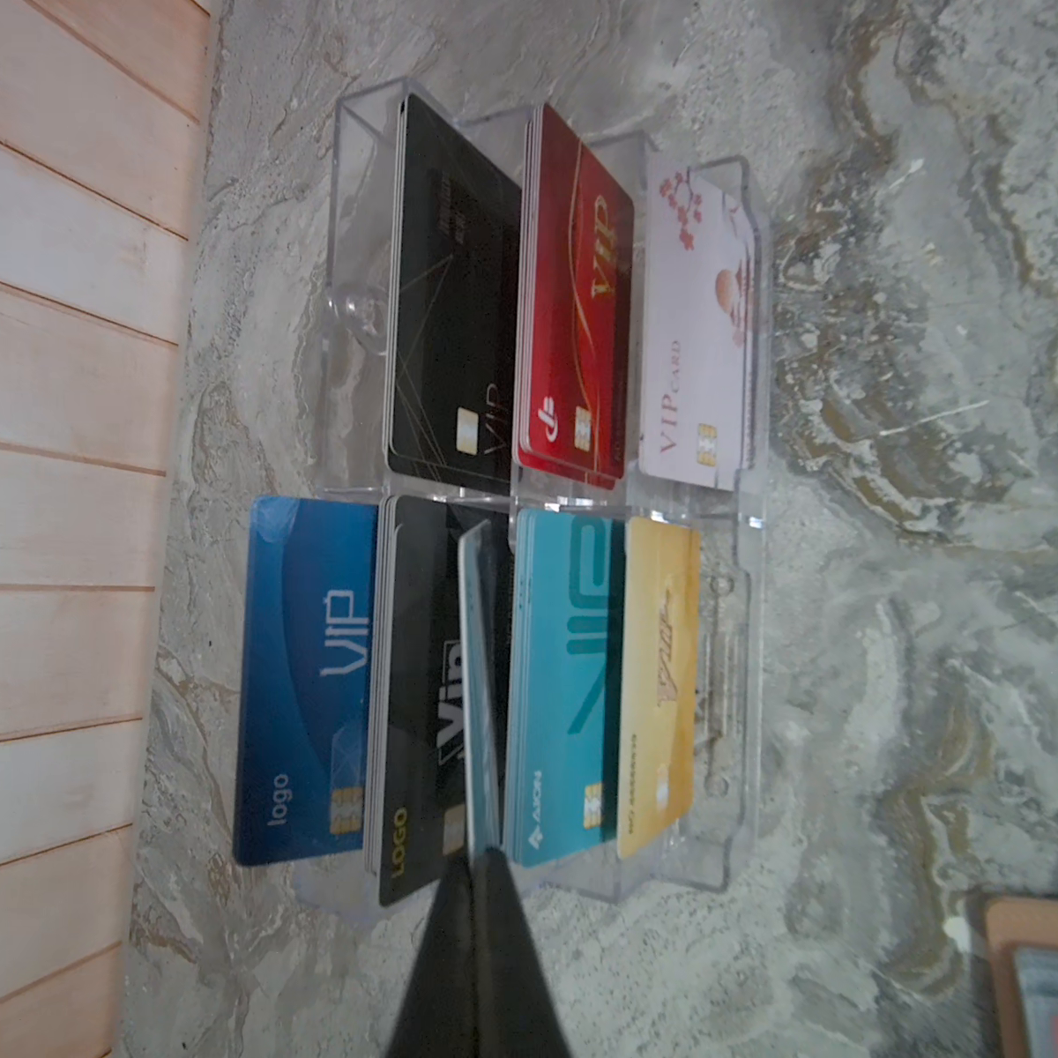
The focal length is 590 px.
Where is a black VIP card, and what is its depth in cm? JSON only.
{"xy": [458, 200], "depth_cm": 16.2}
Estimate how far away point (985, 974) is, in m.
0.16
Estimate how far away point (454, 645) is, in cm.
16.0
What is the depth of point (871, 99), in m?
0.18
